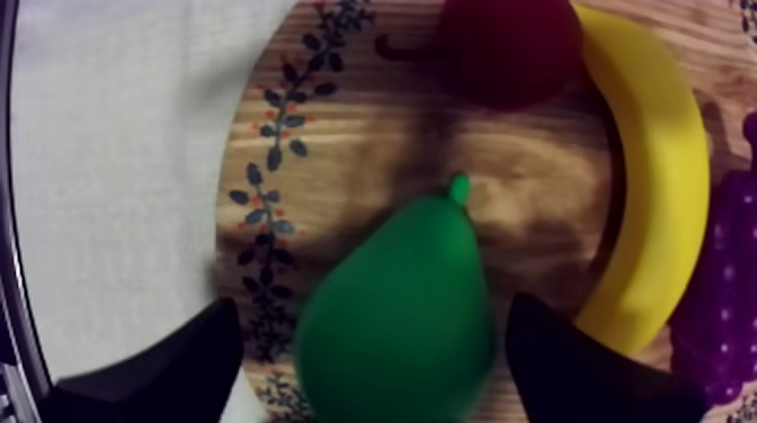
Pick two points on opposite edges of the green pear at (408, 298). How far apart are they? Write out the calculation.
True size ≈ 5.1 cm
Opposite edges: (309, 298), (489, 298)
Apparent size = 489 - 309 = 180 px
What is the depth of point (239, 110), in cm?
14.9
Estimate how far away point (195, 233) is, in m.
0.163
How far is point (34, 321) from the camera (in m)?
0.178
